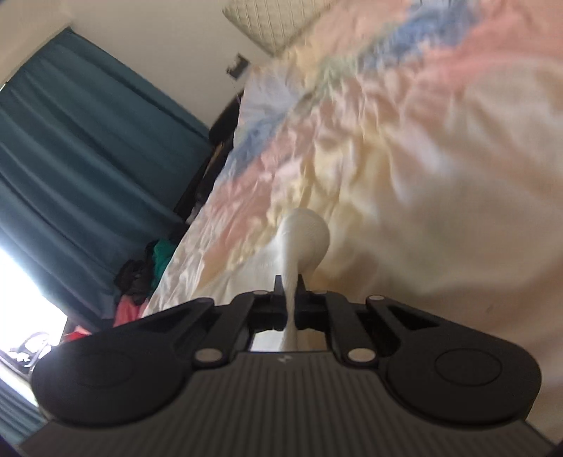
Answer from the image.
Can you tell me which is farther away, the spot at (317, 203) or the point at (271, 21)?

The point at (271, 21).

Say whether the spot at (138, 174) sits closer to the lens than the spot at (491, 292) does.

No.

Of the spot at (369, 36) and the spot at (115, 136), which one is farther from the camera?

The spot at (115, 136).

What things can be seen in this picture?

Black gripper, rumpled fabric, blue-grey curtain, white wall

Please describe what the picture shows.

A black two-fingered gripper is at a fold of pale, rumpled fabric, with a blue-grey curtain and a bright window off to the left in a tilted view.

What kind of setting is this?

It looks like a bedroom, with rumpled pale bedding filling much of the view.

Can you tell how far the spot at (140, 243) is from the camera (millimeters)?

Approximately 1459 millimetres.

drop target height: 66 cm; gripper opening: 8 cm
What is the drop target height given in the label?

The drop target height is given as 66 cm.

